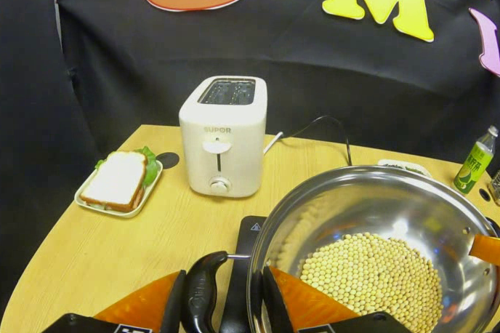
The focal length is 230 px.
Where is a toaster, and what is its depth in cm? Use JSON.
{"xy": [223, 134], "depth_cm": 28.0}
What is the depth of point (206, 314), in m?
0.10
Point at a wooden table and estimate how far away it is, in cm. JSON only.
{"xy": [96, 257], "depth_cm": 26.5}
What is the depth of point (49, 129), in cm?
47.2
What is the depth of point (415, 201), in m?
0.20
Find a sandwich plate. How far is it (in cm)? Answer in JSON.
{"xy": [122, 214], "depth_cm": 31.2}
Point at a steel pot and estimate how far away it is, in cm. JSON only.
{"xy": [386, 214], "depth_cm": 20.8}
